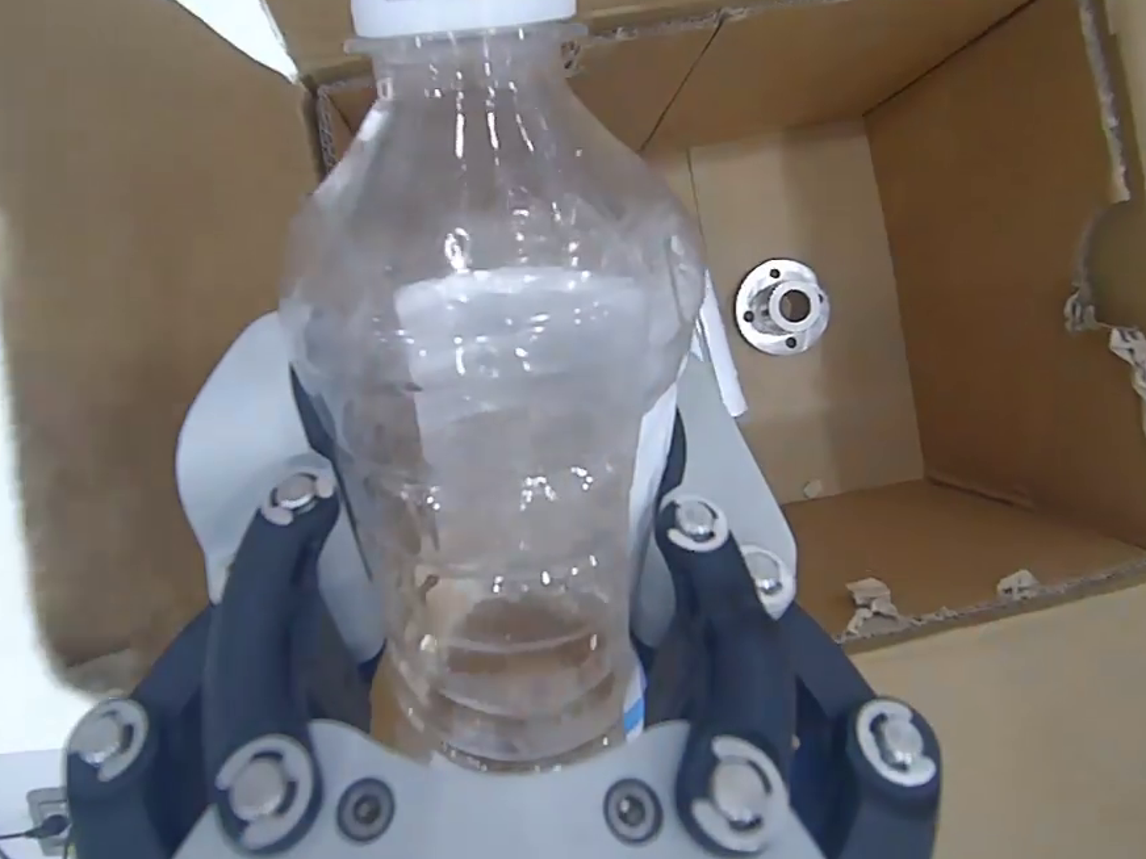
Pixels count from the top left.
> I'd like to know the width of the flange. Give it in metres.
0.058 m
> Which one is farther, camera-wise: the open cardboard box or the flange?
the flange
